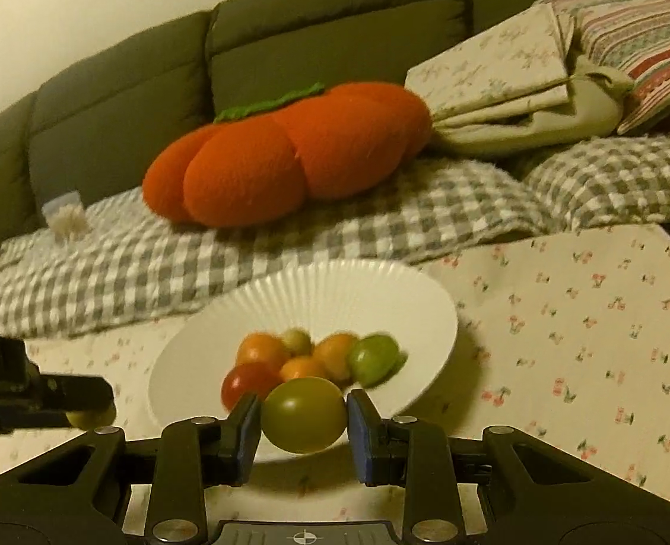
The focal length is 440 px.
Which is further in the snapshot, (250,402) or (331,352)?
(331,352)

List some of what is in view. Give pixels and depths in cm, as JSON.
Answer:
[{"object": "green-yellow fruit", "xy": [304, 414], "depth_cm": 12.6}]

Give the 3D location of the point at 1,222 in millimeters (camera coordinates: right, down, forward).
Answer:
(-935, -154, 986)

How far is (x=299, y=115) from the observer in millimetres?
438

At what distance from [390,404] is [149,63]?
101.3cm

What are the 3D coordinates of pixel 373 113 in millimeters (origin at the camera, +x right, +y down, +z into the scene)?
(40, -162, 429)

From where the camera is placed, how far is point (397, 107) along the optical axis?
0.460 m

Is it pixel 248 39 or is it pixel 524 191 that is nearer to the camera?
pixel 524 191

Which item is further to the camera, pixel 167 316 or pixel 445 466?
pixel 167 316

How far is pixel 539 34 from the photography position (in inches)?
20.42

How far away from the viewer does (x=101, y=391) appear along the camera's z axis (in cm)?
17.7

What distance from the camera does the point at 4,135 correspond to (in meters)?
0.998

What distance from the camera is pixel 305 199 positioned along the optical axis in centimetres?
43.7

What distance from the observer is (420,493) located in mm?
67

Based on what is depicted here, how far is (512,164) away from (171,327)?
493mm

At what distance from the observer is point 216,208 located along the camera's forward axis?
0.423 meters

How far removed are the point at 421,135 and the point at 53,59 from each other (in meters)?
1.206

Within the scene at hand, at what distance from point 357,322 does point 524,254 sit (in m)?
0.158
